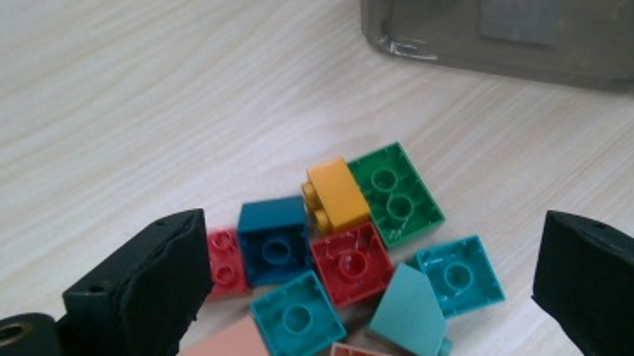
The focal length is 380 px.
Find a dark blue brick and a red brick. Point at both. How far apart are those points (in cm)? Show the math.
Dark blue brick: at (273, 238), depth ~ 17.5 cm
Red brick: at (351, 263), depth ~ 17.6 cm
Gap in the image plane ~ 3.8 cm
Depth gap = 17.6 - 17.5 = 0.1 cm
Total distance = sqrt(gap in the image plane**2 + depth gap**2) = sqrt(3.8**2 + 0.1**2) = 3.8 cm
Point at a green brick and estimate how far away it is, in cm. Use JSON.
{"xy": [395, 193], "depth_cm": 19.3}
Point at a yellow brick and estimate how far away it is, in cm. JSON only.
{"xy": [337, 193], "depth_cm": 17.5}
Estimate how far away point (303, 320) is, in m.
0.167
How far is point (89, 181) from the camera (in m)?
0.212
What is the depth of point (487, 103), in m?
0.232
